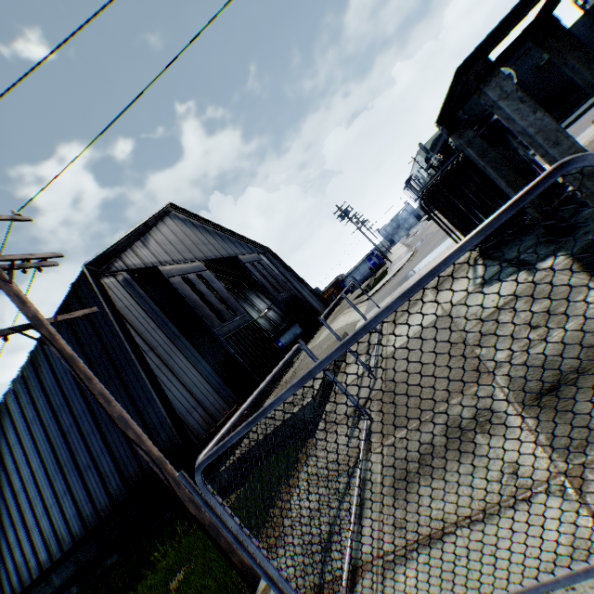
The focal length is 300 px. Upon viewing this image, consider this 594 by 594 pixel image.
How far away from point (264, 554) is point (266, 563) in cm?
7

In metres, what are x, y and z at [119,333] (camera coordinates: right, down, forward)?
(-7.77, 1.60, 12.98)

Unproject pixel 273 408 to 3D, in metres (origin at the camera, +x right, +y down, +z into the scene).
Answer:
(-0.18, 0.85, 2.26)

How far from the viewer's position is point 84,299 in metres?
14.3

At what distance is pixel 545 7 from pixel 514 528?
8.39m

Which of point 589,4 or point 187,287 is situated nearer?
point 187,287

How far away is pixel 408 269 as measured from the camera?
21.7 m

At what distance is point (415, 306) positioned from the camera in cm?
1082

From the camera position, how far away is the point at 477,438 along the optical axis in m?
3.57

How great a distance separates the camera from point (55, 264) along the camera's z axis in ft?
21.2

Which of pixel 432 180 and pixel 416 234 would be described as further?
pixel 416 234

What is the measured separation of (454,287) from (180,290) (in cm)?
1521

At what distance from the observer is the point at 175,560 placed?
27.0 feet

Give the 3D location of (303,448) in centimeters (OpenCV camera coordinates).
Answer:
(17, 424, 829)

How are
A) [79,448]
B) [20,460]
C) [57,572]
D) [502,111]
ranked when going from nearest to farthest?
[502,111] → [79,448] → [57,572] → [20,460]

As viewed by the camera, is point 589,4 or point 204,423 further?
point 589,4

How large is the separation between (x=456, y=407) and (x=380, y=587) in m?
2.41

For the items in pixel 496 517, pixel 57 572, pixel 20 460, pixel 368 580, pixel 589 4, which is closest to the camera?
pixel 496 517

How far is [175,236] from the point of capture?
2288 centimetres

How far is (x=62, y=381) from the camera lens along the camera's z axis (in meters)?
15.3

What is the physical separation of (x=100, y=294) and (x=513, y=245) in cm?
1601

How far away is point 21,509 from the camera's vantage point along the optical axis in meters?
17.5

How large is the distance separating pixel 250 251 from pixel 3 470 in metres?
24.4
